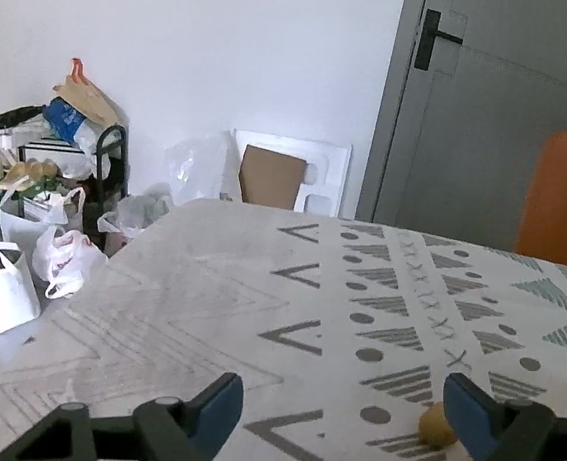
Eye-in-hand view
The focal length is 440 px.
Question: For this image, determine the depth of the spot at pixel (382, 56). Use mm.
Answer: 1495 millimeters

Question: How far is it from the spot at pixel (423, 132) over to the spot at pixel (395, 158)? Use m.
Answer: 0.149 meters

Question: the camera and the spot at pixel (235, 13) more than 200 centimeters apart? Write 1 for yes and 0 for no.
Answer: 0

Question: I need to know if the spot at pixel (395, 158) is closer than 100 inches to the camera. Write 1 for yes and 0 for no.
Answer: 1

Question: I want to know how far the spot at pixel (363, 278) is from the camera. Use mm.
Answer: 378 millimeters

